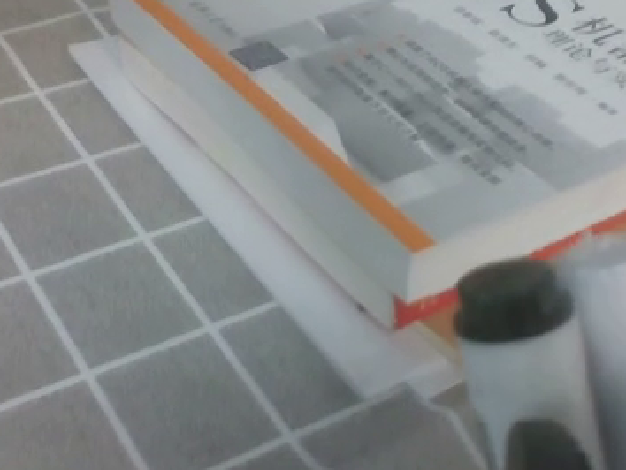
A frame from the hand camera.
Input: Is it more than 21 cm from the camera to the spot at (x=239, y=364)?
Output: yes
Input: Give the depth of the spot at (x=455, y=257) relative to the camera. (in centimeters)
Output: Approximately 29.3 cm.
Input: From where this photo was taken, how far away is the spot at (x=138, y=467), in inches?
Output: The spot at (x=138, y=467) sits about 11.1 in away.
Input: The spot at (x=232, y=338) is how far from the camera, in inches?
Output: Looks like 12.5 in.
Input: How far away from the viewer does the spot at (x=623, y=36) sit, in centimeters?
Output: About 37.3 cm.
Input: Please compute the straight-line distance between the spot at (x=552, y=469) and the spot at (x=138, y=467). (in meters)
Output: Straight line: 0.200 m.
